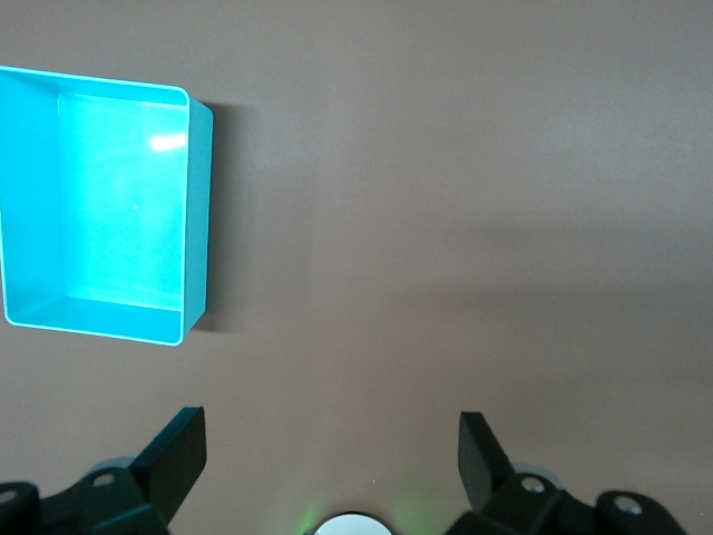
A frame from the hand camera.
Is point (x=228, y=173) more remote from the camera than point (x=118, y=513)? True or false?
True.

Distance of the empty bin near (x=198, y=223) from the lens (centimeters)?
Approx. 58.8 centimeters.

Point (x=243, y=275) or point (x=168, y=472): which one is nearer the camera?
Point (x=168, y=472).

